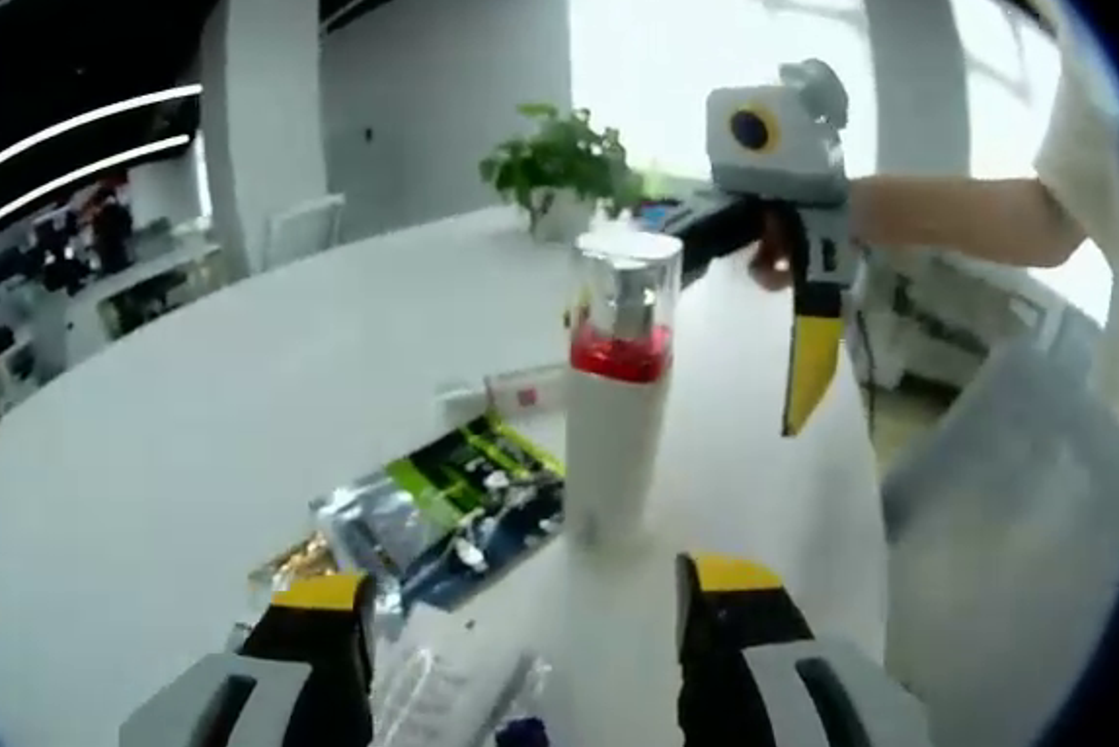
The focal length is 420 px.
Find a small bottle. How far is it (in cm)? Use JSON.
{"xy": [628, 266], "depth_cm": 13.5}
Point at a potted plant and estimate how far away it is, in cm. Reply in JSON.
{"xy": [568, 168], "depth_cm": 83.3}
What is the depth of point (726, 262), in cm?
78.5
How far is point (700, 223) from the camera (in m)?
0.209
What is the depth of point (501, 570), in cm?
21.0
